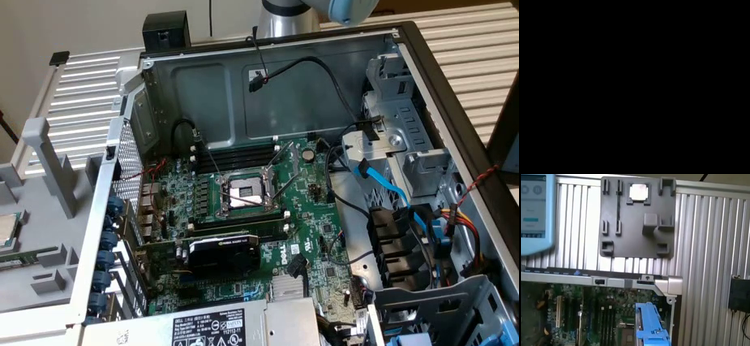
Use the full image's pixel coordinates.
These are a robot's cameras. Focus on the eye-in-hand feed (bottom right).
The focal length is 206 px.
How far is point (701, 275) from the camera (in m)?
0.586
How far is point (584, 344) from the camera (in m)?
0.577
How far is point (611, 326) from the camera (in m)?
0.570
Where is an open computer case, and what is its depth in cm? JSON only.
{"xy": [659, 284], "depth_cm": 41.7}
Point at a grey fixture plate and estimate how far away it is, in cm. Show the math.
Position in the image: (637, 218)
Endpoints: (635, 257), (638, 178)
Apparent size = √((638 − 635)² + (257 − 178)²) = 79 px
True size ≈ 21.7 cm
Depth = focal length × true size ÷ apparent size = 206 × 21.7 ÷ 79 = 56.6 cm
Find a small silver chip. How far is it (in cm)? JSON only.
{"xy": [640, 192], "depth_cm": 54.9}
